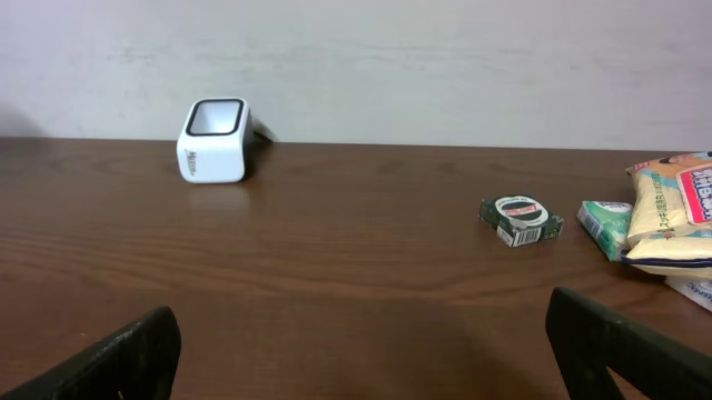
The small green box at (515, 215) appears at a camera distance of 388 mm.
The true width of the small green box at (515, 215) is 68 mm.
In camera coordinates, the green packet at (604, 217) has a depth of 377 mm.
